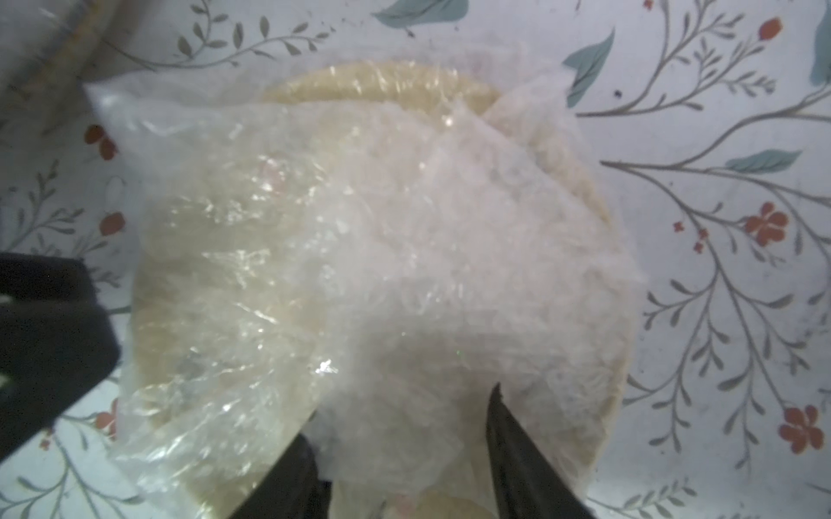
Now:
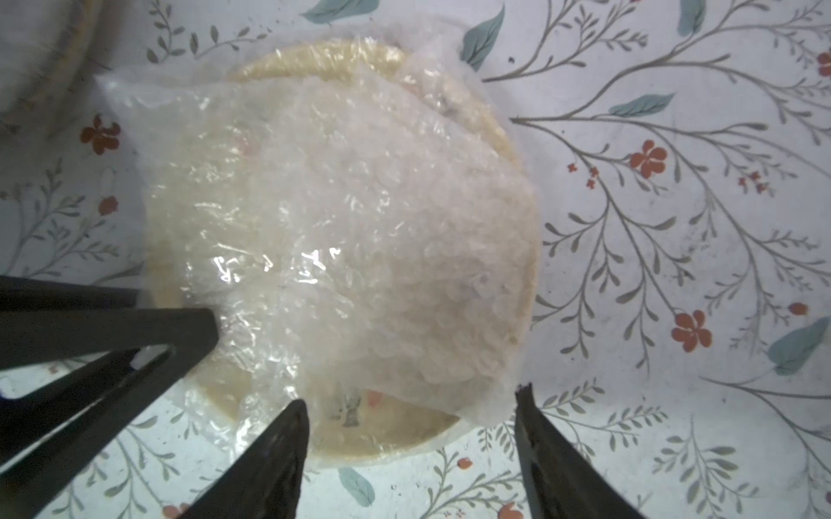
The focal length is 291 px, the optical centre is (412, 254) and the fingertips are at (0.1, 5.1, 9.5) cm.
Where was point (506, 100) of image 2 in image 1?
[608, 141]
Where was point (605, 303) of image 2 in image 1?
[705, 389]
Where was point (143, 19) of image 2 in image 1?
[177, 1]
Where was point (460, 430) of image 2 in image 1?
out of view
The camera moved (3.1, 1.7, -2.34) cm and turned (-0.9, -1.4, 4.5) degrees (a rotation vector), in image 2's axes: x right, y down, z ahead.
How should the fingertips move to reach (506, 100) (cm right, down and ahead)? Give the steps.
In image 1: (608, 141)
Lens distortion: small
Corrected for the turn = (608, 141) rotated by (0.9, 1.4, -4.5) degrees = (610, 118)
Shift in x = 610 − 506 = 104 px
Pixels from centre = 610 − 412 = 198 px
Depth = (focal length × move right − pixels from centre × move ahead) / shift = (291 × 3.1 − 198 × (-2.34)) / 104 = (902.1 − (-463.32)) / 104 = 1365.42 / 104 = 13.1 cm
Right of the camera ≈ 4.3 cm
Down from the camera ≈ -6.5 cm
Offset = (right, down, depth) − fingertips = (4.3, -6.5, 13.1) − (0.1, 5.1, 9.5) = (4.2, -11.6, 3.6) cm
Would closing now pinch that exact spot? no
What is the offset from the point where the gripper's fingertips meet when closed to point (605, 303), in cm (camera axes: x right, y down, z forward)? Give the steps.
In image 1: (705, 389)
Lens distortion: small
Corrected for the turn = (705, 389) rotated by (0.9, 1.4, -4.5) degrees = (727, 363)
Shift in x = 727 − 605 = 122 px
Pixels from centre = 727 − 412 = 315 px
Depth = (focal length × move right − pixels from centre × move ahead) / shift = (291 × 3.1 − 315 × (-2.34)) / 122 = (902.1 − (-737.1)) / 122 = 1639.2 / 122 = 13.4 cm
Right of the camera ≈ 8.9 cm
Down from the camera ≈ 2.1 cm
Offset = (right, down, depth) − fingertips = (8.9, 2.1, 13.4) − (0.1, 5.1, 9.5) = (8.8, -3.0, 3.9) cm
Would closing now pinch that exact spot? no
